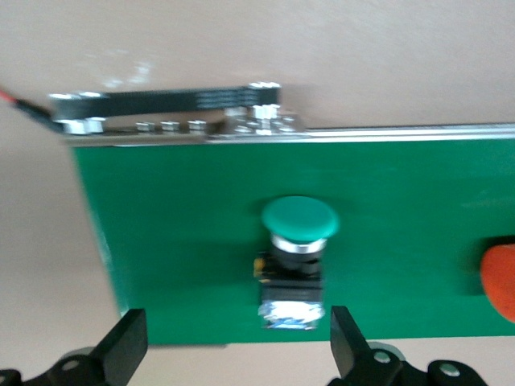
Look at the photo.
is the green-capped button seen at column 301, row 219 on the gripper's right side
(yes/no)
Yes.
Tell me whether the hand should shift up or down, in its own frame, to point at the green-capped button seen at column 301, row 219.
Up.
